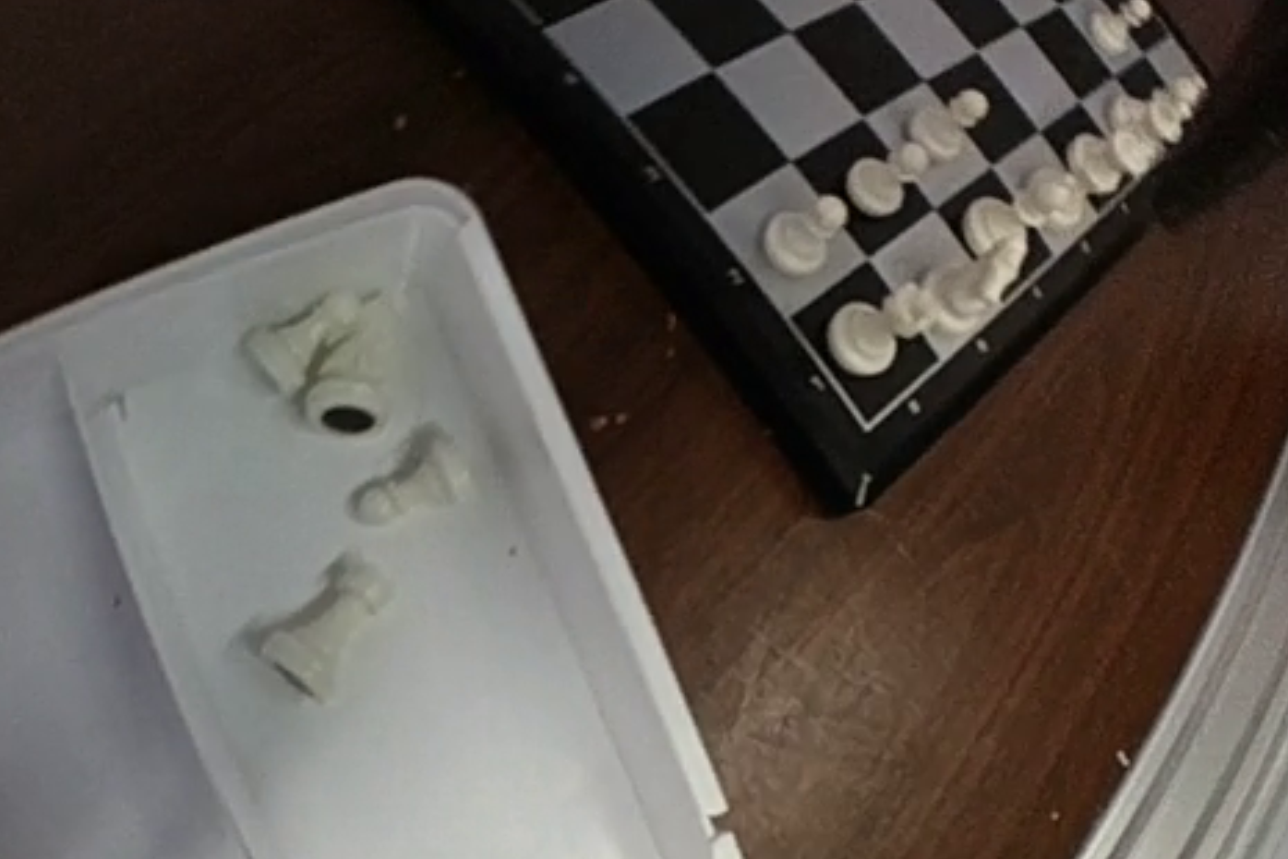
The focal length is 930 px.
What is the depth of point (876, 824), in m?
0.22
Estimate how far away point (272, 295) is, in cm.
17.9
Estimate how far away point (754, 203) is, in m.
0.21
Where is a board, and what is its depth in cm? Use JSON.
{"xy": [710, 37], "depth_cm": 21.6}
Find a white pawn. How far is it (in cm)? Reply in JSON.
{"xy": [433, 480], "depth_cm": 20.0}
